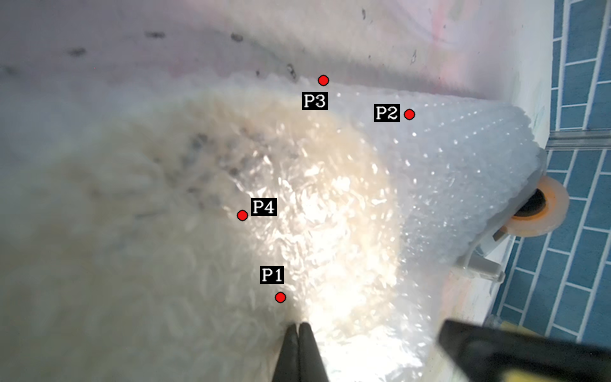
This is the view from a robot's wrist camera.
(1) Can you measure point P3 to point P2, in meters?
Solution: 0.059
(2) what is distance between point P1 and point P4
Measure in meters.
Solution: 0.037
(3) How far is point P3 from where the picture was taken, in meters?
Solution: 0.085
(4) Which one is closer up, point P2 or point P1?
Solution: point P1
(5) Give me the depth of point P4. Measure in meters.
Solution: 0.072
